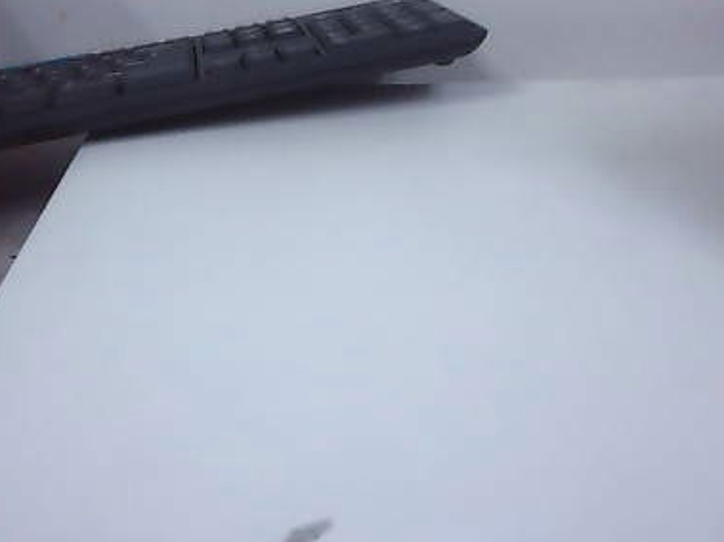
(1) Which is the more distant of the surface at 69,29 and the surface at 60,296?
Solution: surface at 69,29
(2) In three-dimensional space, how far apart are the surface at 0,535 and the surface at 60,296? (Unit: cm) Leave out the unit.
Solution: 11.1
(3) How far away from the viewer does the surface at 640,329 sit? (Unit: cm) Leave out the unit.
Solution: 30.1
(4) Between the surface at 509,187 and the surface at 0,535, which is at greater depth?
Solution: surface at 509,187
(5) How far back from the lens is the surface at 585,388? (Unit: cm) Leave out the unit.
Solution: 27.5
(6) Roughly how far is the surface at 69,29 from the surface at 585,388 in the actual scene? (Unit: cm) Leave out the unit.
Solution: 41.7
